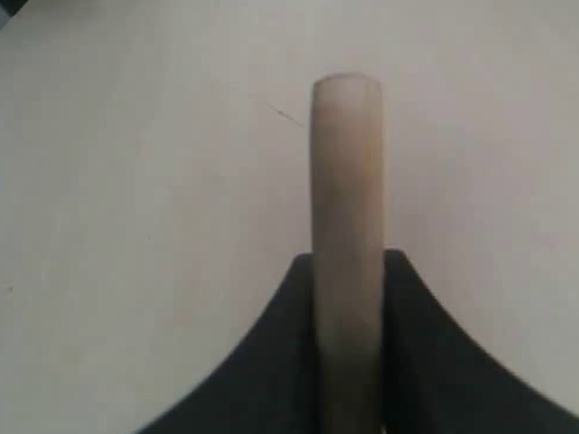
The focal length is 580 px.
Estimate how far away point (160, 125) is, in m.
0.485
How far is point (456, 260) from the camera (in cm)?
32.3
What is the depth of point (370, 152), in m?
0.082
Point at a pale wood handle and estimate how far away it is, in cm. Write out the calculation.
Location: (346, 107)
Opposite edges: (313, 257), (382, 256)
Span in the image = sqrt((382 - 313)^2 + (257 - 256)^2) = 69 px
Real span: about 1.0 cm
Depth = focal length * real span / span in the image = 580 * 1.0 / 69 = 8.4 cm
